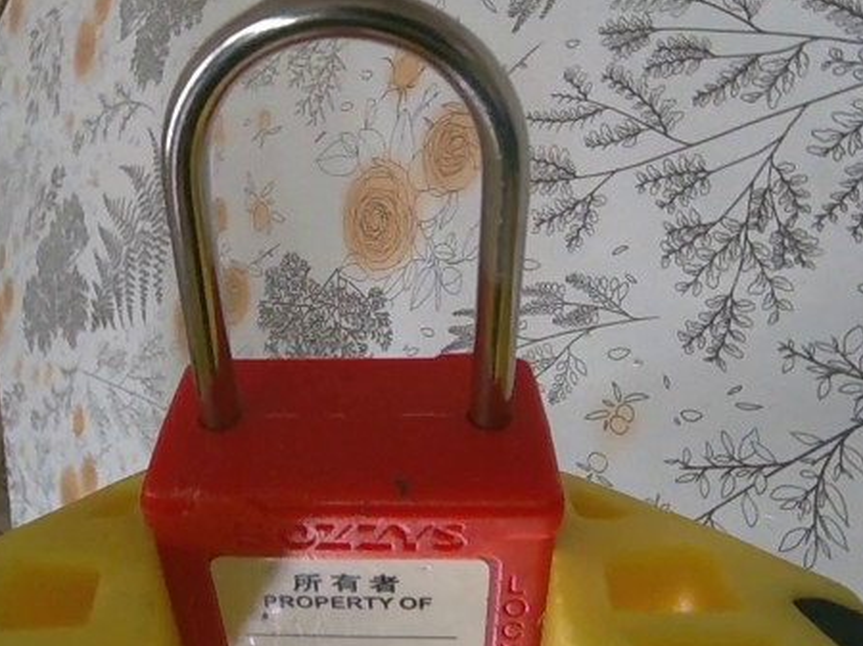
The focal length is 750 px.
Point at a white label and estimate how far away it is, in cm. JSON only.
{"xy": [317, 629], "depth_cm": 7.9}
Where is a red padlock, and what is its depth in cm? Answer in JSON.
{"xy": [355, 526], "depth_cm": 7.1}
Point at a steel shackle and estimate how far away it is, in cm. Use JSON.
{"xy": [355, 12], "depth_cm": 6.0}
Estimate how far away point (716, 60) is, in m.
0.180
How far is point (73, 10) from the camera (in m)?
0.530
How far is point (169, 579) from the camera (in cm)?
8.0
